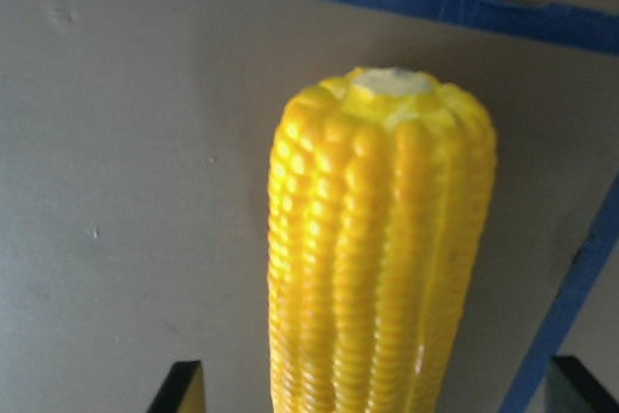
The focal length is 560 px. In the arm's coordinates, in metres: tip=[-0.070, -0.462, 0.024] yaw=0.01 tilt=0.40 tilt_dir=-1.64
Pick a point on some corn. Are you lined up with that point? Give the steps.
Corn: pixel (384, 156)
Where the gripper would land: (369, 371)
Offset right in the picture ≈ 0.000 m
Offset up in the picture ≈ 0.078 m
Picture right, in the arm's axes = (cos(yaw), sin(yaw)) = (cos(0.01), sin(0.01)) = (1.000, 0.010)
Picture up, in the arm's axes = (-sin(yaw), cos(yaw)) = (-0.010, 1.000)
Move = offset right * picture right + offset up * picture up = 0.000 * (1.000, 0.010) + 0.078 * (-0.010, 1.000) = (-0.001, 0.078) m
Target = tip + move = (-0.070, -0.462) + (-0.001, 0.078) = (-0.071, -0.384) m
Distance to move = sqrt((-0.001)^2 + 0.078^2) = 0.078 m
Lined up (within 0.02 m)? 0.078 >= 0.02, so no
